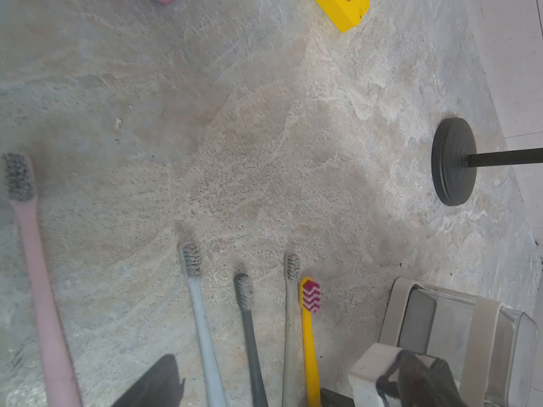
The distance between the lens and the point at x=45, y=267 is 0.14 m.
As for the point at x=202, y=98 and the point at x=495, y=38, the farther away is the point at x=495, y=38.
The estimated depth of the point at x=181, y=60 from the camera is 0.17 m.
